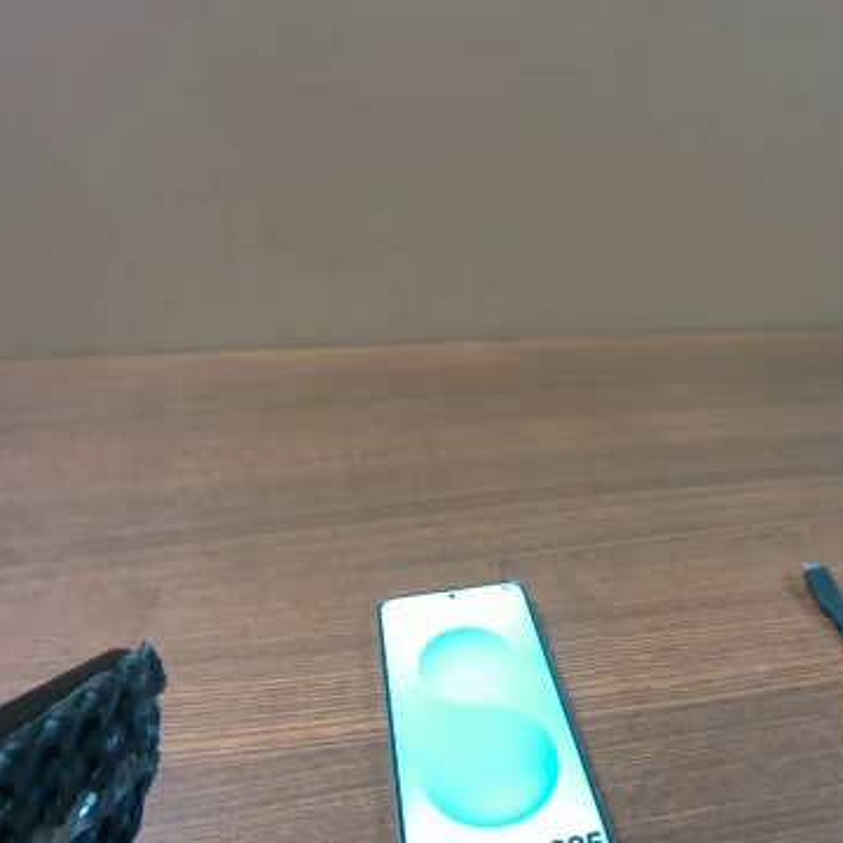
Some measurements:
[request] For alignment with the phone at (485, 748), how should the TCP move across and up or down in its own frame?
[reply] left by 1.3 cm, then down by 16.0 cm
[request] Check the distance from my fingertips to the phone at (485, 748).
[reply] 20.6 cm
